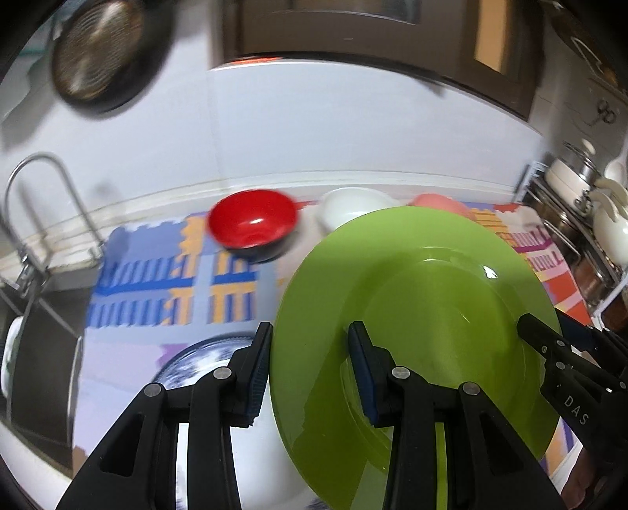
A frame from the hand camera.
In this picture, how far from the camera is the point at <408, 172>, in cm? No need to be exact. Looking through the camera, the point at <408, 172> is about 40 centimetres away.
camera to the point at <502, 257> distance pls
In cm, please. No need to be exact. The point at <502, 257> appears at a camera distance of 15 centimetres.
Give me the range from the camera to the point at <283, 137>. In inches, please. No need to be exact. The camera is separated from the point at <283, 137> by 13 inches.
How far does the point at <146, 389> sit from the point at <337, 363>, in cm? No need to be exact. The point at <337, 363> and the point at <146, 389> are 8 centimetres apart.
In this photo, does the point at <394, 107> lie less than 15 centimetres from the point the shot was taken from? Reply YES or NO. NO
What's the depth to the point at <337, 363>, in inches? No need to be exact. The range from the camera to the point at <337, 363> is 4 inches.
